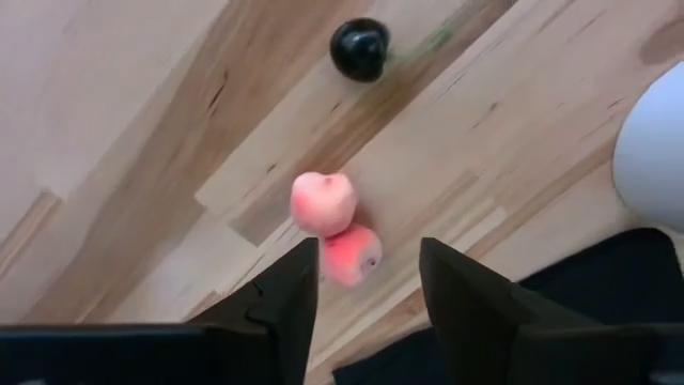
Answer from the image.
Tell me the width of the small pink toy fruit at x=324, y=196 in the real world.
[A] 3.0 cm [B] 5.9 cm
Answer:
[A] 3.0 cm
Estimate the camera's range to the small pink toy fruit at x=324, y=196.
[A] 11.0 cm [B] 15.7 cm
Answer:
[B] 15.7 cm
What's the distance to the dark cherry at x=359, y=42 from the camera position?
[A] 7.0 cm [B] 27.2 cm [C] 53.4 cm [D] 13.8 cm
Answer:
[D] 13.8 cm
